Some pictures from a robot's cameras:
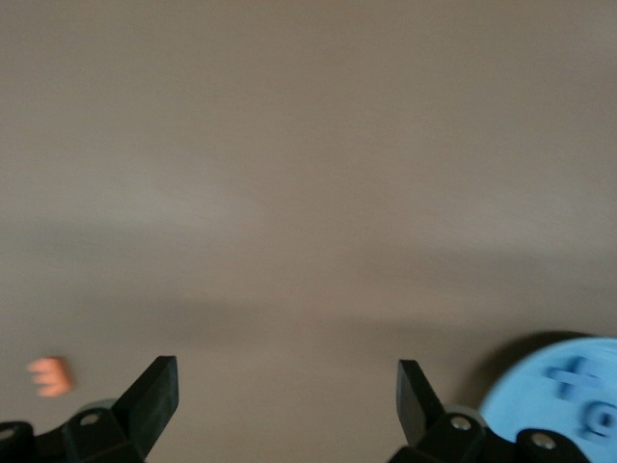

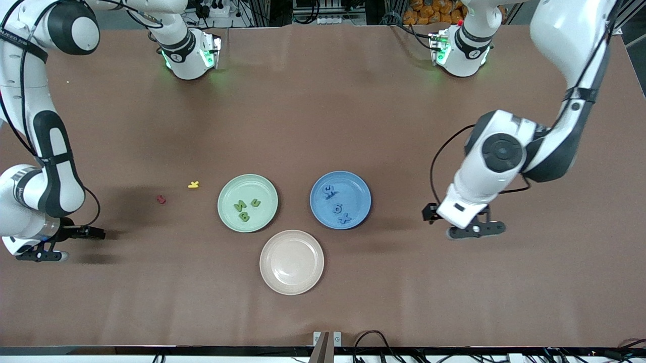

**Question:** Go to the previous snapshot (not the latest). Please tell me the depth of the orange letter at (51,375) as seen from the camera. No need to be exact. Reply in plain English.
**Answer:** The range from the camera to the orange letter at (51,375) is 13 inches.

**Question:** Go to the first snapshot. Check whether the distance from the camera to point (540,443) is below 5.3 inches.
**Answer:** yes

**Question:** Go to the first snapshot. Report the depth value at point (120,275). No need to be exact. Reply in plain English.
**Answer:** The estimated depth of point (120,275) from the camera is 13 inches.

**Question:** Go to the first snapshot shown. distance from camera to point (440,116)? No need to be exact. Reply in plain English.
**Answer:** The depth at point (440,116) is 12 inches.

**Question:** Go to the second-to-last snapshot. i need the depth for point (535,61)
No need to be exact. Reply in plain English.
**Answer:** Point (535,61) has a depth from the camera of 12 inches.

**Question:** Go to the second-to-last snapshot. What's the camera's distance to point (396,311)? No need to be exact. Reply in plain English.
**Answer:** The z-distance from the camera to point (396,311) is 12 inches.

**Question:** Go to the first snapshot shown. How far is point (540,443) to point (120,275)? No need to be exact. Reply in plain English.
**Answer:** Measured in 3D, the distance from point (540,443) to point (120,275) is 13 inches.

